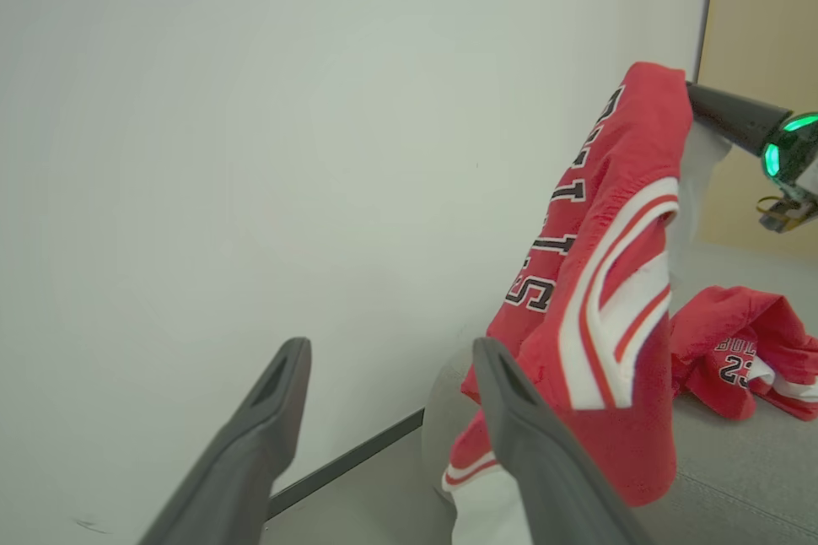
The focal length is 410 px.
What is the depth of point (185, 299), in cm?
61.2
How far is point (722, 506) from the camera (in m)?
0.389
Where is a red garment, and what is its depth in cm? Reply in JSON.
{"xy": [743, 348], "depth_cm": 44.3}
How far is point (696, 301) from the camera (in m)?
0.486
